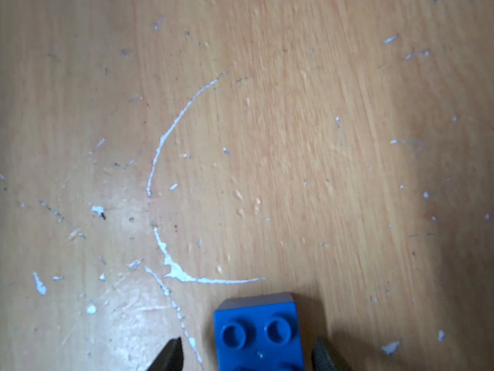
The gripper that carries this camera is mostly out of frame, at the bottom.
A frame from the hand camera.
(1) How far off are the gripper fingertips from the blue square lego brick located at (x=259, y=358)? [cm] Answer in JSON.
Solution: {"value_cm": 0.9}
